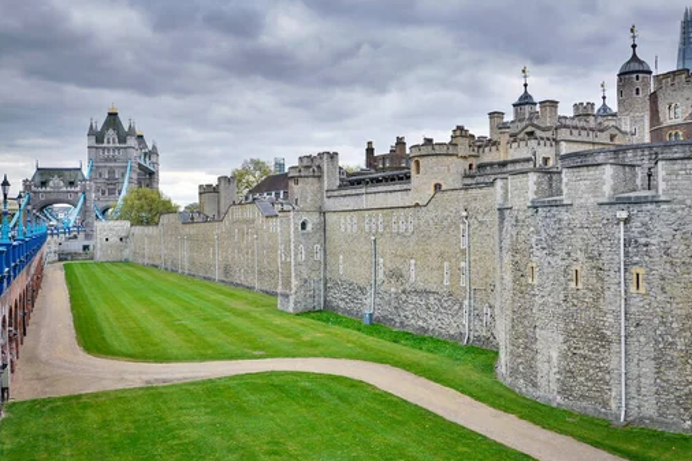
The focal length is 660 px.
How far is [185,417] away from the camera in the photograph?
721 inches

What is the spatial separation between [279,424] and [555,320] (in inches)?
319

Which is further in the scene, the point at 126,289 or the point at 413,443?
the point at 126,289

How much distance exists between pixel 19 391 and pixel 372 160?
153 feet

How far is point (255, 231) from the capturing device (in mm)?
50423

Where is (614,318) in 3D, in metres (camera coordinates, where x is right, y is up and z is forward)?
(6.90, -2.25, 16.82)

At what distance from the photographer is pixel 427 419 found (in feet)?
59.5

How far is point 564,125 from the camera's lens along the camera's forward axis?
40313 mm

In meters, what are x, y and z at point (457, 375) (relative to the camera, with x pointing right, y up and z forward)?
(3.82, -4.97, 22.58)

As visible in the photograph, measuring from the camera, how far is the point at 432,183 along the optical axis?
38.2 metres

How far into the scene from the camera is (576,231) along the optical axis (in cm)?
1781

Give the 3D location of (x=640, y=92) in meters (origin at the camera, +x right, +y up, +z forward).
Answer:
(21.76, 10.20, 48.39)

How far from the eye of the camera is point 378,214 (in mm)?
34566

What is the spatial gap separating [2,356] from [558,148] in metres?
30.5

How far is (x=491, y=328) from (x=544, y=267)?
806cm

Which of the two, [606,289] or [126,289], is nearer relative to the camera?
[606,289]

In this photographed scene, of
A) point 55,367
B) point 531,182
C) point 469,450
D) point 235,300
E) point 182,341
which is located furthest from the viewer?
point 235,300

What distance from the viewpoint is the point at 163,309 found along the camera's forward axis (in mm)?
39343

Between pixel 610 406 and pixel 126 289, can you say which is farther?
pixel 126 289

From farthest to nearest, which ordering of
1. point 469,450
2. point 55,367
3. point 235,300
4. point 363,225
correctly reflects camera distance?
point 235,300 → point 363,225 → point 55,367 → point 469,450

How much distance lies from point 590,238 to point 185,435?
11.7m

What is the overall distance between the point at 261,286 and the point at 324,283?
35.5 feet

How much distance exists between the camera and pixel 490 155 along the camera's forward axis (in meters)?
43.0
